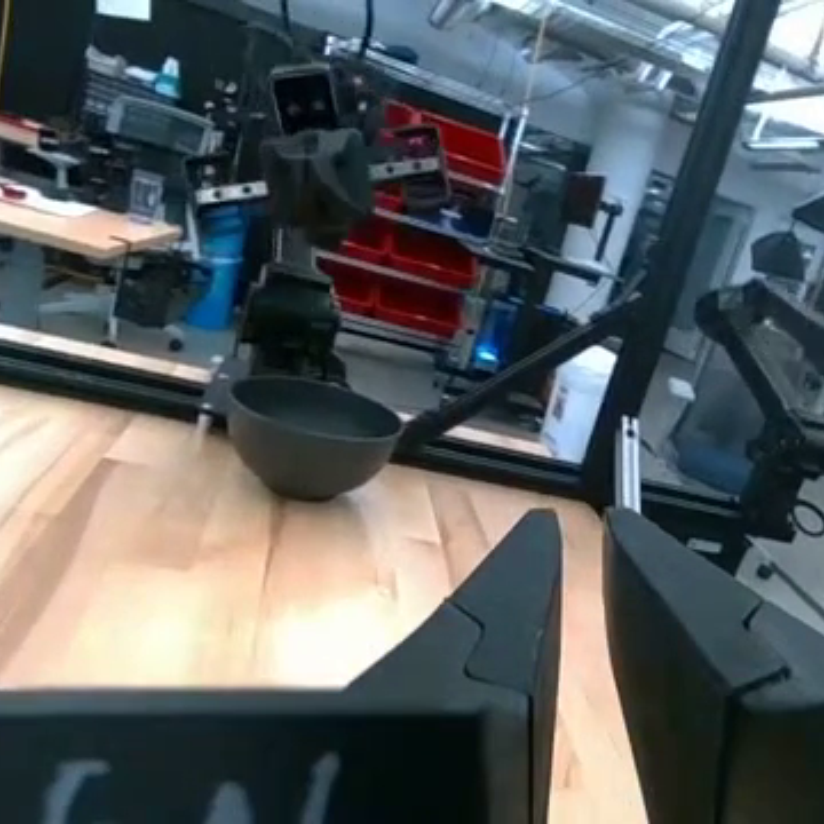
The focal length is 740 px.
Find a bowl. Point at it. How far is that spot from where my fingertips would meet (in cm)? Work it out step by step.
Where the fingertips would meet: pixel (587, 548), depth ≈ 11.0 cm
Bowl: pixel (317, 454), depth ≈ 58.8 cm
Ahead = object depth - fingertip depth = 58.8 - 11.0 = 47.8 cm
Right of the fingertips ≈ -17.0 cm
Down from the fingertips ≈ 0.9 cm
Total distance = √(ahead² + right² + down²) = √(47.8² + (-17.0)² + 0.9²) = 50.7 cm
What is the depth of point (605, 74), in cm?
460.1
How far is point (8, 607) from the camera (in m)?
0.395
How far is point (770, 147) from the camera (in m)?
4.822
